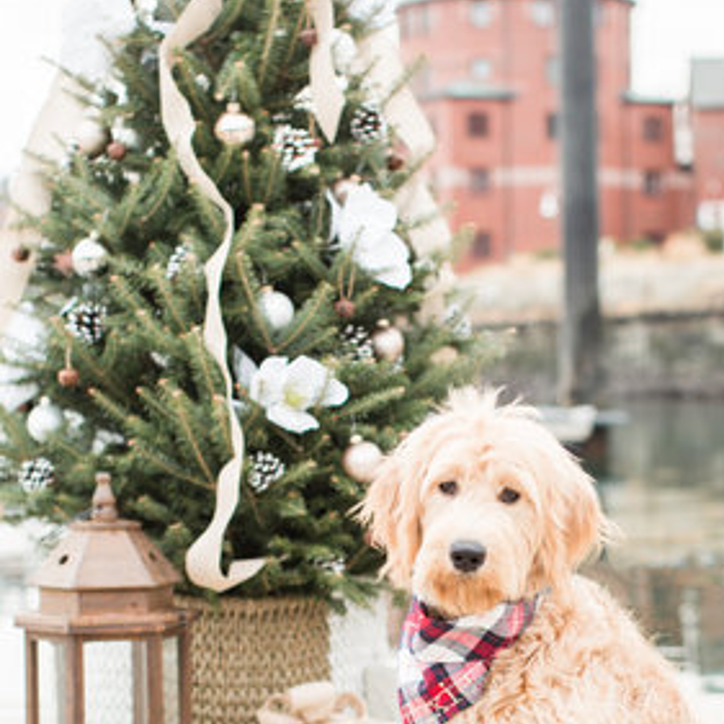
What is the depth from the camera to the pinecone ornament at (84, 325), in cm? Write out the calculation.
Opposite edges: (84, 300), (84, 344)
Actual span parallel to the image plane ≈ 8.3 cm
Span in pixels = 344 - 300 = 44 px
Focal length ≈ 1650 px
Depth = focal length · actual span / span in pixels = 1650 · 8.3 / 44 = 311.3 cm
